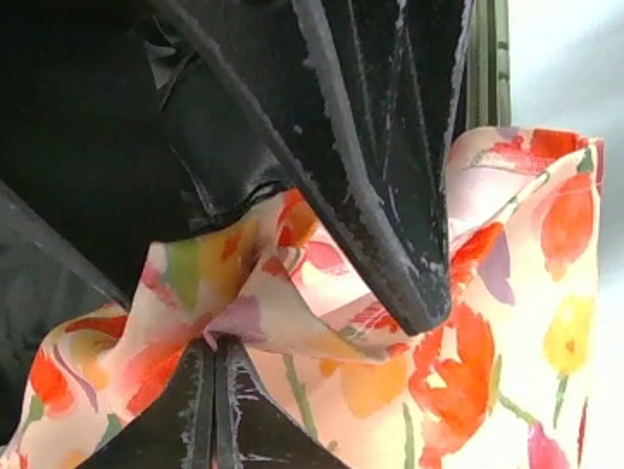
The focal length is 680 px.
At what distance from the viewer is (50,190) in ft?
0.437

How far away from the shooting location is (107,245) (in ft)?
0.469

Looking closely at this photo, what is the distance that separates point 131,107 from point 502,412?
0.149 meters

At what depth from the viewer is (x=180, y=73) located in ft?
1.424

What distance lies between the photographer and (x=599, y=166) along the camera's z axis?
0.811ft

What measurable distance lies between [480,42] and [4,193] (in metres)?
0.231

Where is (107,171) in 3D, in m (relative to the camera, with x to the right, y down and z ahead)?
(-0.046, -0.014, 0.147)

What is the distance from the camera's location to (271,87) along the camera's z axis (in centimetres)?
9.0

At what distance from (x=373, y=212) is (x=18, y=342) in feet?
1.255

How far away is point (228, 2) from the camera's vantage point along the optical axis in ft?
0.262

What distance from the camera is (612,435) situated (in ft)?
1.120

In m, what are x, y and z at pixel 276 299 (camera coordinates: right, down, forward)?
(-0.008, 0.014, 0.148)

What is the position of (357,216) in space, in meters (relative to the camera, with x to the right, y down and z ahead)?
(0.007, -0.003, 0.108)

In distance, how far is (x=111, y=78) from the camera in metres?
0.154

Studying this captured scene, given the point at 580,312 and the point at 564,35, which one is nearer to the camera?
the point at 580,312

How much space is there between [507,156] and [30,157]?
7.24 inches

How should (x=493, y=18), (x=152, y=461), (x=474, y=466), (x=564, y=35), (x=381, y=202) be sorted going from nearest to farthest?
(x=152, y=461)
(x=381, y=202)
(x=474, y=466)
(x=493, y=18)
(x=564, y=35)

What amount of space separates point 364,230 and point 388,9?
3.5cm

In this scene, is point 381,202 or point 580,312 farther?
point 580,312

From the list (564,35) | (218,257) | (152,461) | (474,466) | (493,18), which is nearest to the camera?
(152,461)

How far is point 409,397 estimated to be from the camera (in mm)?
200

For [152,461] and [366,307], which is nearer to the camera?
[152,461]
